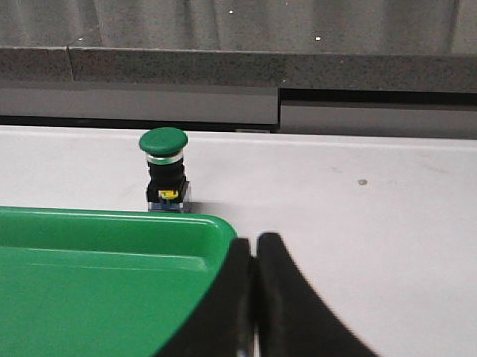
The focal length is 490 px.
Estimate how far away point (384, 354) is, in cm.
30.0
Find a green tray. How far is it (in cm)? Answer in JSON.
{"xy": [55, 299], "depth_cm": 34.1}
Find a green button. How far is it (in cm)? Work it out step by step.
Location: (166, 140)
Endpoints: (139, 142), (187, 142)
Size in pixels = 187 - 139 = 48 px
Real size ≈ 3.7 cm
Depth = focal length × real size / size in pixels = 490 × 3.7 / 48 = 37.8 cm
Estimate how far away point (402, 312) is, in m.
0.328
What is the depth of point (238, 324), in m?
0.077
